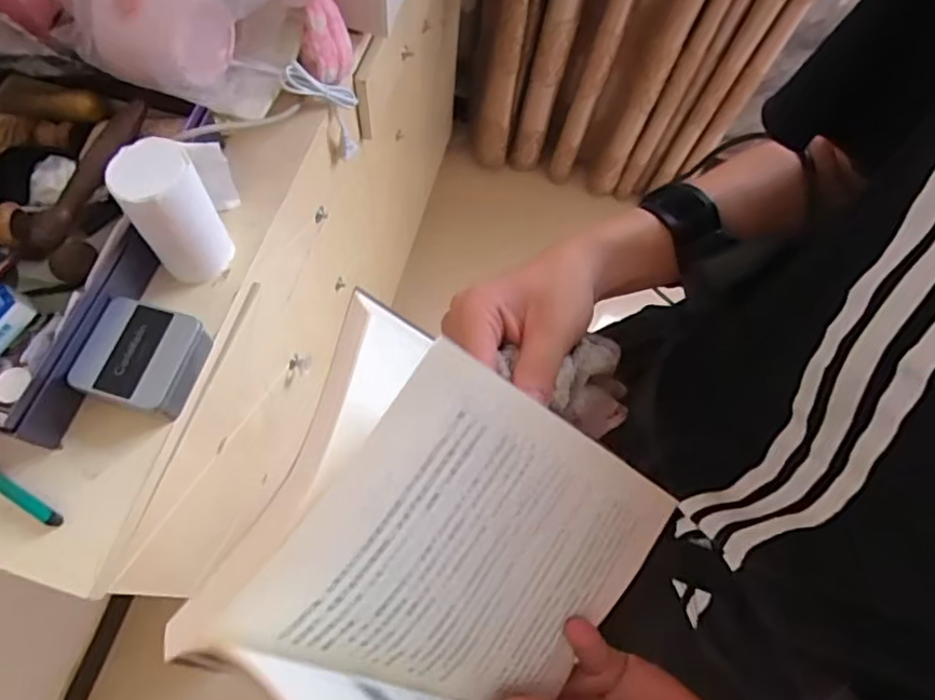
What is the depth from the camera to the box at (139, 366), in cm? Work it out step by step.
Opposite edges: (87, 338), (200, 372)
Physical size across the view ≈ 10.2 cm
Size in the image = √((200 − 87)² + (372 − 338)²) = 118 px
Focal length ≈ 630 px
Depth = focal length × physical size / size in the image = 630 × 10.2 / 118 = 54.5 cm
